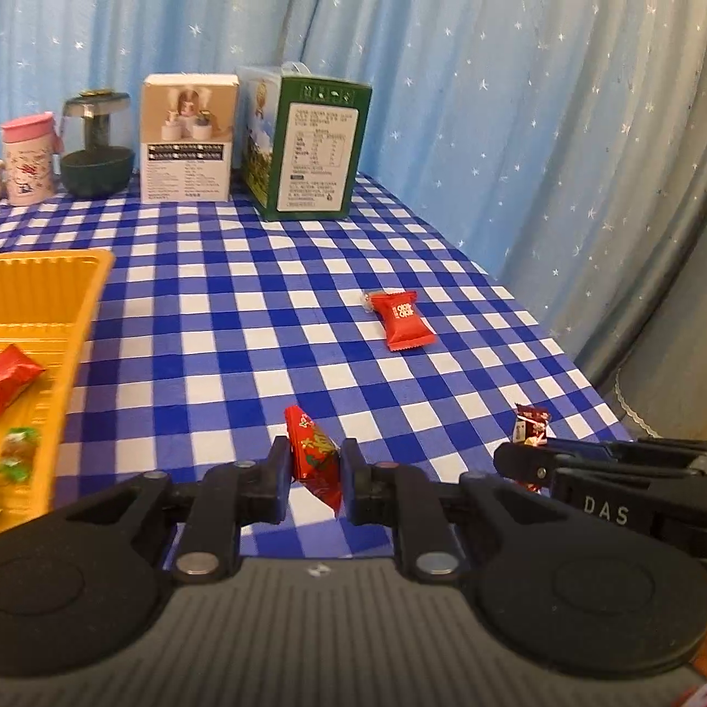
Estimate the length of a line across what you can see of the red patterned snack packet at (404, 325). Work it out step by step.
Physical size ≈ 6.0 cm
Edges: (391, 293), (414, 347)
Apparent size = √((414 − 391)² + (347 − 293)²) = 59 px
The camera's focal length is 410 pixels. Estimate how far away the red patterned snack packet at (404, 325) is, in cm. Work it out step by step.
Distance from the camera = focal length × physical size / apparent size = 410 × 6.0 / 59 = 41.7 cm
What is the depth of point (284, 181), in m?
0.514
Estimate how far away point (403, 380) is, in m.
0.361
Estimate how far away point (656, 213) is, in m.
0.818
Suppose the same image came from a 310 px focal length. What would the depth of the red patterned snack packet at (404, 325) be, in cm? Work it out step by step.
Distance from the camera = focal length × physical size / apparent size = 310 × 6.0 / 59 = 31.5 cm
